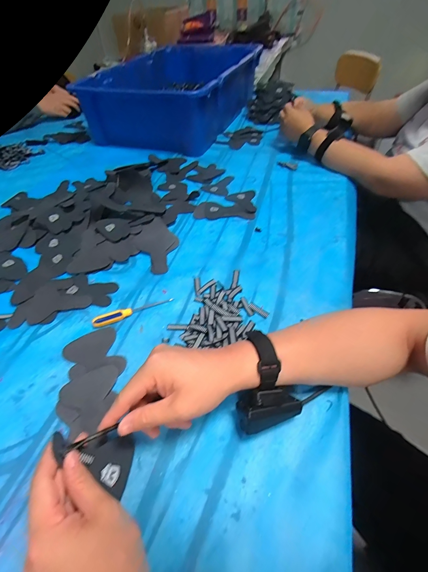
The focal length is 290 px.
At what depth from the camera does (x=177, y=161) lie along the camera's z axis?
81.3 centimetres

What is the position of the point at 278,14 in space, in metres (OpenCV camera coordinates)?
(0.463, -1.929, 2.035)

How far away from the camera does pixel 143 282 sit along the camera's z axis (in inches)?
19.61

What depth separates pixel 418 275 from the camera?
82.1cm

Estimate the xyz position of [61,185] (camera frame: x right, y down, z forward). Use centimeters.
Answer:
(-41.1, -27.0, 76.7)

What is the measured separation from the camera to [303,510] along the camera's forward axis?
11.02 inches

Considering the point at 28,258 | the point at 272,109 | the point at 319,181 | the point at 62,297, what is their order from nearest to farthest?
1. the point at 62,297
2. the point at 28,258
3. the point at 319,181
4. the point at 272,109

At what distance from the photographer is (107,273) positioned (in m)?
0.521

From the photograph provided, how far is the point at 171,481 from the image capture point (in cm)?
30.2

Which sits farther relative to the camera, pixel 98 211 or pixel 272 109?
pixel 272 109

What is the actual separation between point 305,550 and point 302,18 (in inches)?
106.57

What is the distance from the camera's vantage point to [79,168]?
82.2 centimetres

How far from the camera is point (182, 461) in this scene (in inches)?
12.39

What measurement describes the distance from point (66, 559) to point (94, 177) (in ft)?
2.606

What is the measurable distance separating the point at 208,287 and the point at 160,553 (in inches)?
13.07

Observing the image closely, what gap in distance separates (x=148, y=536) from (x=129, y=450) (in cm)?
8.2

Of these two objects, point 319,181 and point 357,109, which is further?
point 357,109

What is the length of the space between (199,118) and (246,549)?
877 mm

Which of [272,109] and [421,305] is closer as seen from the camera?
[421,305]

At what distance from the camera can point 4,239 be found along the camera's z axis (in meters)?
0.599

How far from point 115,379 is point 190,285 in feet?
0.625

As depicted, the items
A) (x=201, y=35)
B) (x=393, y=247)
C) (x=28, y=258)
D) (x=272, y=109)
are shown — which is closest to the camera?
(x=28, y=258)

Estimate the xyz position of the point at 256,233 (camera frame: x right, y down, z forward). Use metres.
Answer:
(0.086, -0.106, 0.573)
